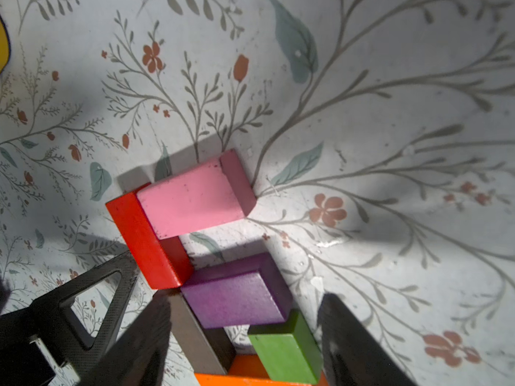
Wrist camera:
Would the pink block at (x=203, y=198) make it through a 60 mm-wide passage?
yes
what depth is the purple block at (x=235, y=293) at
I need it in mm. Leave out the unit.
133
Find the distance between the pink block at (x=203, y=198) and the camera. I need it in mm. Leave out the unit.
118
